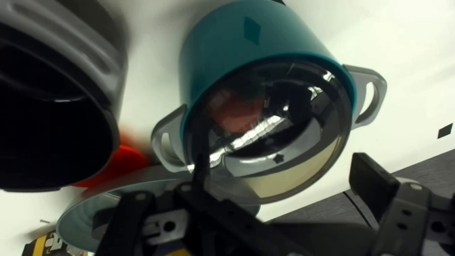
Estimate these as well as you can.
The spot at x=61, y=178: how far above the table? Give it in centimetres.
8.2 cm
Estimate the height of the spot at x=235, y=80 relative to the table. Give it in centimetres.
8.3 cm
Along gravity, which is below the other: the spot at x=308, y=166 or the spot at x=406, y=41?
the spot at x=406, y=41
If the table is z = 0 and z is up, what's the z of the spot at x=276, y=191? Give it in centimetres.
10.8 cm
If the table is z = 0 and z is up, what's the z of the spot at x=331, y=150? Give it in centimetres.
10.0 cm
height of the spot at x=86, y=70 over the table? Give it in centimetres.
8.2 cm
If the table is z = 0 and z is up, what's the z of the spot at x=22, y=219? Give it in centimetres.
0.0 cm
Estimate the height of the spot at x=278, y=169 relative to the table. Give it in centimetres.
10.2 cm
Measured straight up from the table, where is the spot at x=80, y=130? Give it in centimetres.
4.5 cm
